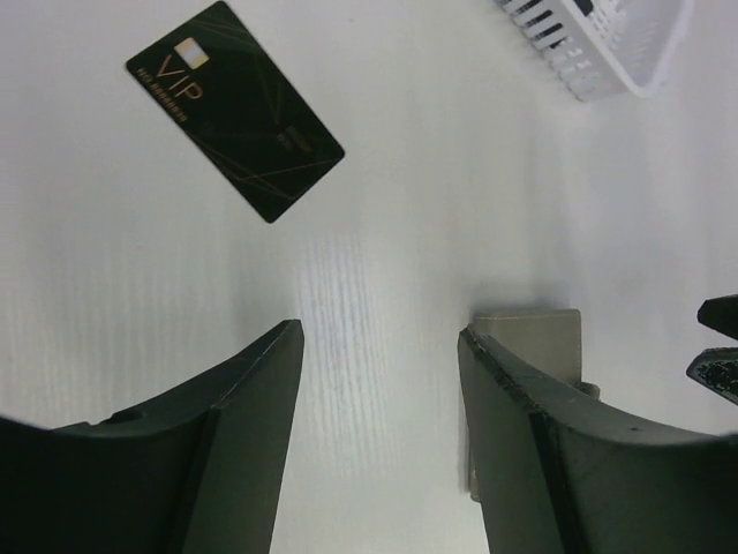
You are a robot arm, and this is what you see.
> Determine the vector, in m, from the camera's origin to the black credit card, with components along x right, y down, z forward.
(-0.071, -0.088, 0.191)
